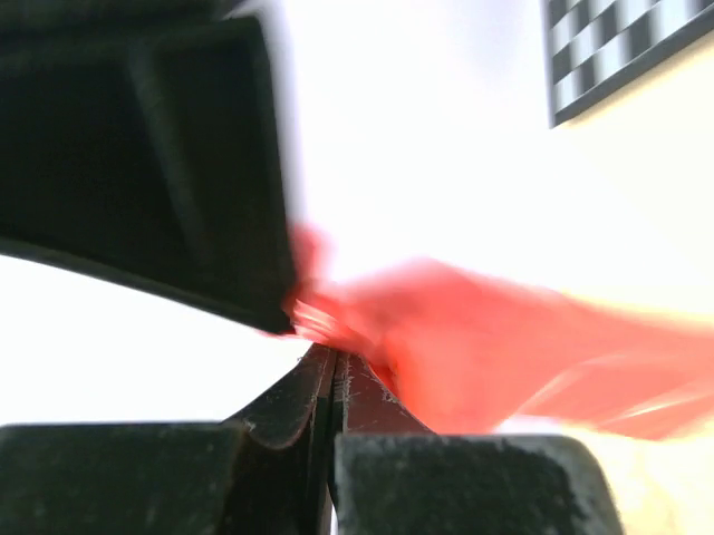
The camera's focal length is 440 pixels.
[request] How far into the scene is the spot at (x=317, y=376), counting from the camera?
[reply] It's 4.0 inches away.
[request] How much farther off is the spot at (x=513, y=229) than the spot at (x=648, y=125)?
[reply] The spot at (x=513, y=229) sits 7.1 inches further back.
[request] In the actual world, the spot at (x=648, y=125) is how far from the spot at (x=513, y=229)?
[reply] I'd say 8.3 inches.
[request] What distance separates the spot at (x=38, y=151) from the camera?
[reply] Roughly 3.0 inches.
[request] Distance from camera: which is greater, the spot at (x=264, y=266) or the spot at (x=102, y=260)?
[reply] The spot at (x=264, y=266) is the farther one.
[request] Distance between the spot at (x=102, y=260) and the spot at (x=687, y=317) please
[reply] Estimated: 17.9 inches.
